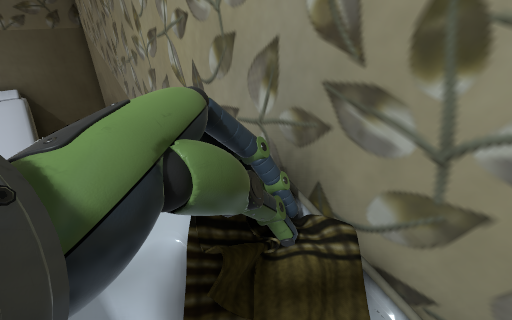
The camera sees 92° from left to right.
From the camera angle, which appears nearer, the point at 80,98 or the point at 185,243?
the point at 185,243

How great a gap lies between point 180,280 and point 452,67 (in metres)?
0.197

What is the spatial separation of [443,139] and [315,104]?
0.260ft

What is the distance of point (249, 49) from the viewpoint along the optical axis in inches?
8.34

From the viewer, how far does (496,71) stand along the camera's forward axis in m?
0.098

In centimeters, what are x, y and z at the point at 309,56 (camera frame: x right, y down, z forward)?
(3.6, -7.0, 16.6)

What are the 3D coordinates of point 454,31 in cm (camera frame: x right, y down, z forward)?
(8.4, -5.4, 10.4)

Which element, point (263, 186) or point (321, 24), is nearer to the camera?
point (321, 24)

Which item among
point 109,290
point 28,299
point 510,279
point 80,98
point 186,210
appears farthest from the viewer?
point 80,98

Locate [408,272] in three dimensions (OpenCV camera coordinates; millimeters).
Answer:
(99, 73, 160)

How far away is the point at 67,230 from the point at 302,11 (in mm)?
169

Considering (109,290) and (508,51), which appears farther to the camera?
(109,290)

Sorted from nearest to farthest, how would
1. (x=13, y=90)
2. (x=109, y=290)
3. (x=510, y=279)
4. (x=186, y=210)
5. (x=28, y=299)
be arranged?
1. (x=28, y=299)
2. (x=186, y=210)
3. (x=510, y=279)
4. (x=109, y=290)
5. (x=13, y=90)

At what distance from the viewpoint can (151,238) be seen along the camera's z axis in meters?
0.169

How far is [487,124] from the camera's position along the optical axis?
0.105 m

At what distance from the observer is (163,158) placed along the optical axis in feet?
0.257

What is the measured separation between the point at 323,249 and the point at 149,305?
0.411 feet

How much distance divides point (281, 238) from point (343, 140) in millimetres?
81

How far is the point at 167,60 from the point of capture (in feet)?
1.208

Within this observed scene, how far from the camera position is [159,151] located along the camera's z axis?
2.99 inches

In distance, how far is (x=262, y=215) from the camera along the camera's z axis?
0.148m

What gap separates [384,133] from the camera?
142 mm

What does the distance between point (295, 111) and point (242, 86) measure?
2.81 inches
